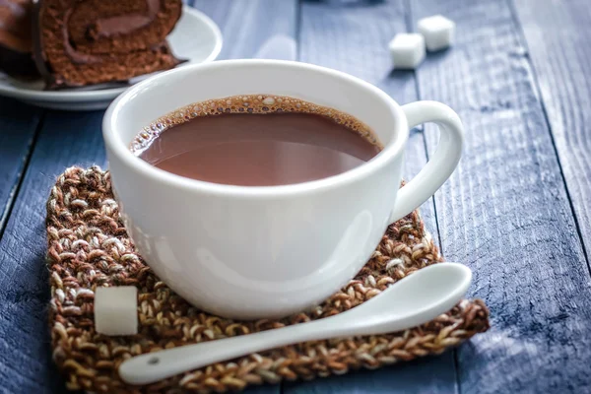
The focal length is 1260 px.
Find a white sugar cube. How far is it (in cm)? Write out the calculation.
Location: (116, 310)
Edges: (115, 334), (117, 287)
Size in the image = sqrt((117 - 115)**2 + (334 - 287)**2) = 47 px
True size ~ 1.6 cm
Distance = focal length * true size / size in the image = 1260 * 1.6 / 47 = 42.9 cm
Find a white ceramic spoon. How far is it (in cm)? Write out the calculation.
Location: (353, 322)
Edges: (122, 378), (468, 284)
Size in the image = sqrt((468 - 122)**2 + (378 - 284)**2) = 359 px
True size ~ 11.8 cm
Distance = focal length * true size / size in the image = 1260 * 11.8 / 359 = 41.4 cm
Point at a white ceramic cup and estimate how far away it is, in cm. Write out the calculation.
Location: (268, 220)
Edges: (123, 214), (454, 166)
Size in the image = sqrt((454 - 123)**2 + (214 - 166)**2) = 334 px
True size ~ 10.9 cm
Distance = focal length * true size / size in the image = 1260 * 10.9 / 334 = 41.1 cm
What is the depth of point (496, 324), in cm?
44.1
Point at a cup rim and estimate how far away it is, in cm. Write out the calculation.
Location: (238, 189)
Edges: (102, 136), (407, 139)
Size in the image = sqrt((407 - 102)**2 + (139 - 136)**2) = 305 px
True size ~ 9.7 cm
Distance = focal length * true size / size in the image = 1260 * 9.7 / 305 = 40.1 cm
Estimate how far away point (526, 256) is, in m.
0.48
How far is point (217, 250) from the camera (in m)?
0.40
